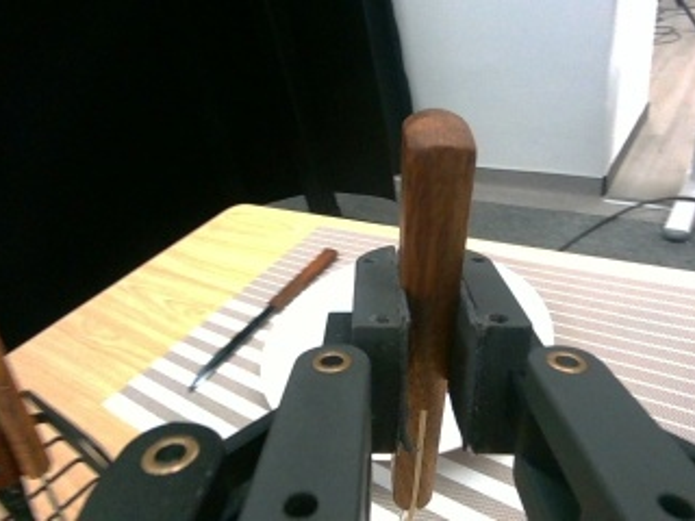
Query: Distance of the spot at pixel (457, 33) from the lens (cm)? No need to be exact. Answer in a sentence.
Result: The range from the camera to the spot at pixel (457, 33) is 168 centimeters.
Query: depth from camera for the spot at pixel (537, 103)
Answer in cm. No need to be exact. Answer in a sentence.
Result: The spot at pixel (537, 103) has a depth from the camera of 165 centimeters.
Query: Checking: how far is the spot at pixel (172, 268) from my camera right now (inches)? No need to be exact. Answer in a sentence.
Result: The spot at pixel (172, 268) has a depth from the camera of 23 inches.
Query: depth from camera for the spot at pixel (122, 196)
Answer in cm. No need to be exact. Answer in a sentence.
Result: The camera sees the spot at pixel (122, 196) at a depth of 131 centimeters.
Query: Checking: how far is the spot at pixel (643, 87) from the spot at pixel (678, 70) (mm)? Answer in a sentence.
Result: The Euclidean distance from the spot at pixel (643, 87) to the spot at pixel (678, 70) measures 858 millimeters.
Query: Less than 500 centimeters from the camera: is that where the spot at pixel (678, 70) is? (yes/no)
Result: Yes.
